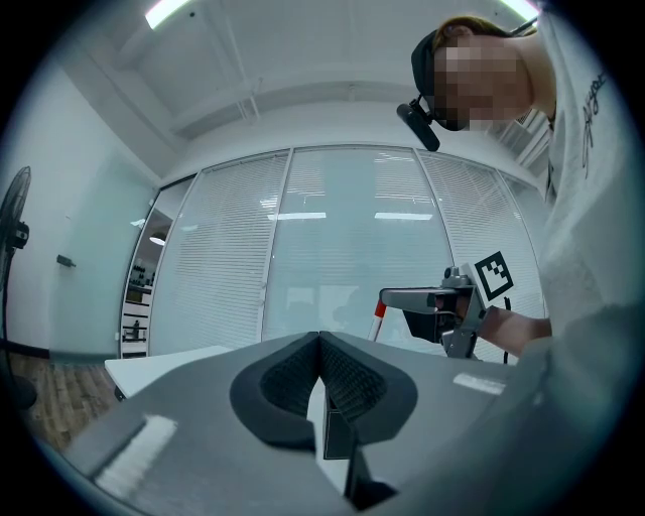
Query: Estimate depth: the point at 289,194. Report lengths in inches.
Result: 39.7in
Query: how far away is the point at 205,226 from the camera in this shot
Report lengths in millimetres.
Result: 1013mm
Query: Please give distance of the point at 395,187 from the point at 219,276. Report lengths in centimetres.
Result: 131.9cm
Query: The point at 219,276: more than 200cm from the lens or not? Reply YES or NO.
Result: NO
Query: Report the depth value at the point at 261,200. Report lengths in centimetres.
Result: 102.7cm
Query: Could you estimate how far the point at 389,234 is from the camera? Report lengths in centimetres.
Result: 83.6cm
